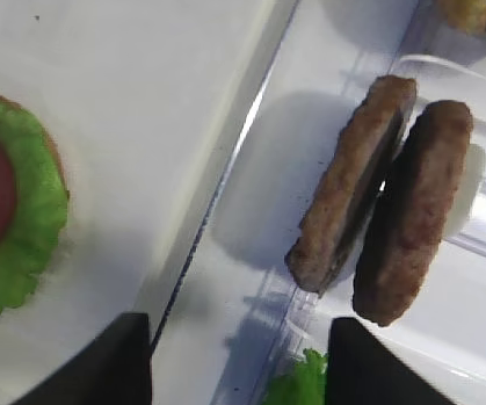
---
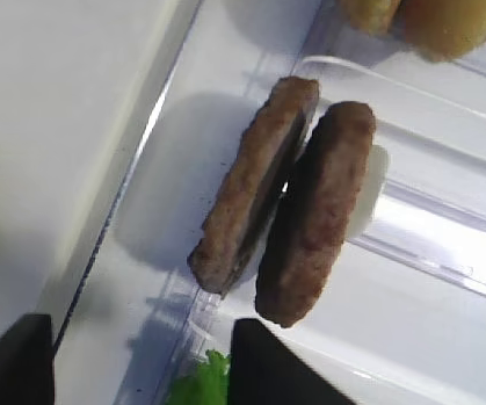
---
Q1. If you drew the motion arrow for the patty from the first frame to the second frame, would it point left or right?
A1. Left.

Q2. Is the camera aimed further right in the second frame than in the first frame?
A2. Yes.

